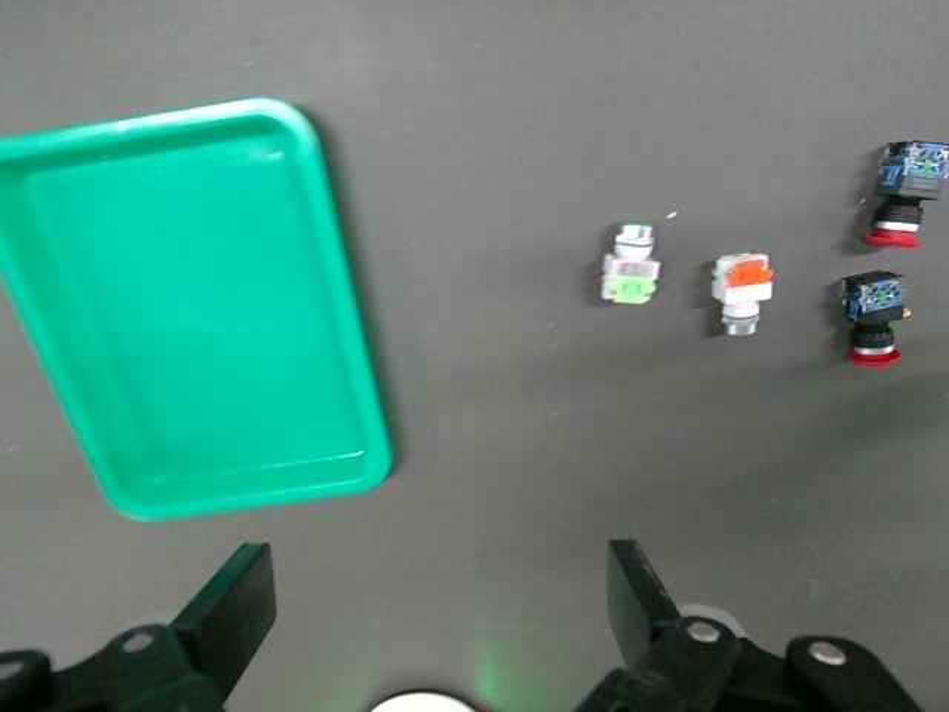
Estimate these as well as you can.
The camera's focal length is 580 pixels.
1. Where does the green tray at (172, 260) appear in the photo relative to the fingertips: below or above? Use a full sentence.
In the photo, the green tray at (172, 260) is above the fingertips.
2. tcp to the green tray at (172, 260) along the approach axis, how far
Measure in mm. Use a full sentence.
Projected onto the approach axis, the distance from the fingertips to the green tray comes to 313 millimetres.
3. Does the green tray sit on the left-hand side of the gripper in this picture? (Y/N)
Y.
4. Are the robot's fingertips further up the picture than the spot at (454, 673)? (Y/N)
Y.
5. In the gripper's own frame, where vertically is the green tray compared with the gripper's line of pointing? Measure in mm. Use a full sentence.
In gripper coordinates, the vertical delta from the gripper's pointing axis to the green tray is 118 millimetres up.
